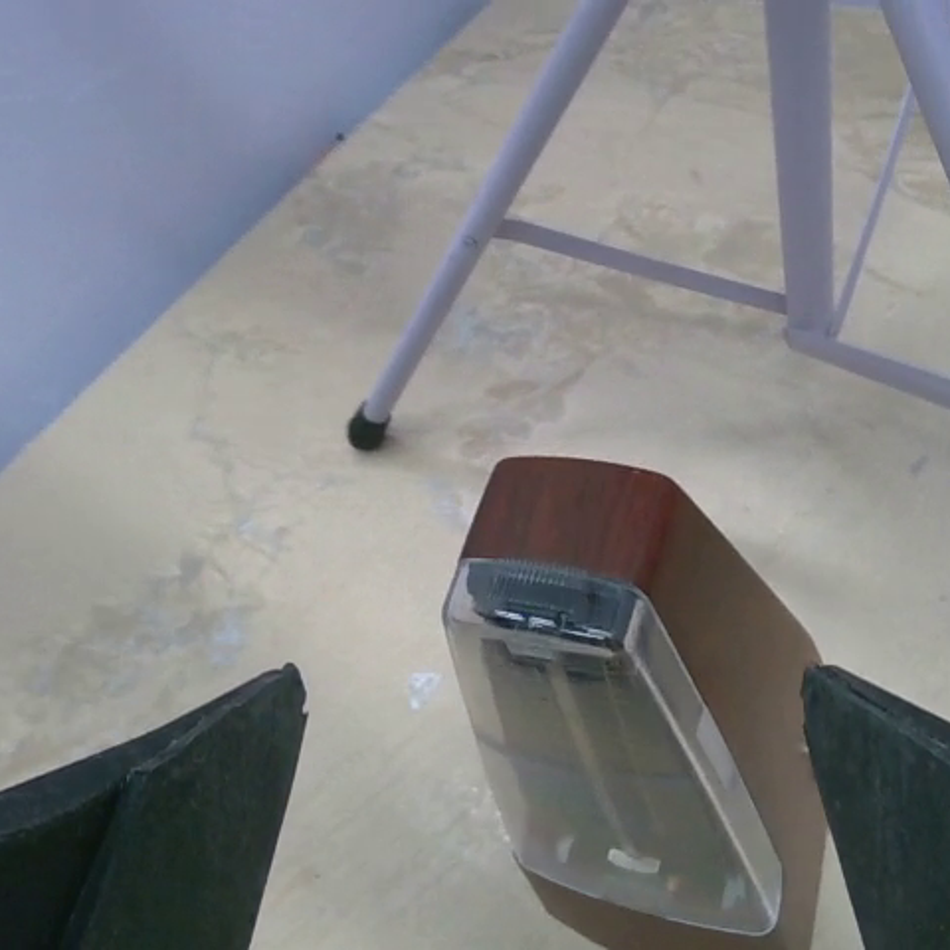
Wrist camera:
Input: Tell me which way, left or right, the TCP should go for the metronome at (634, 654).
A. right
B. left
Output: A
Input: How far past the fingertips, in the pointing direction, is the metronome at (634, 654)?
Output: 0.008 m
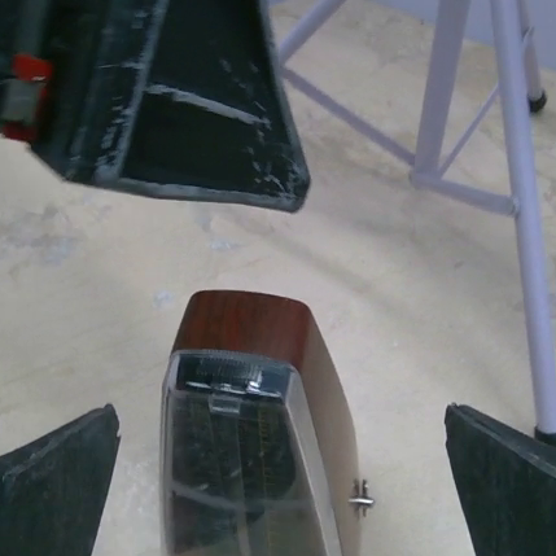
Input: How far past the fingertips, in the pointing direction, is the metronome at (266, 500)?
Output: 0.007 m
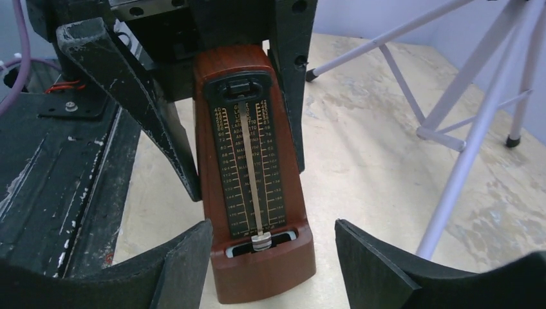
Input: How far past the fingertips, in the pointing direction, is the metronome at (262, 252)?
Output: 0.025 m
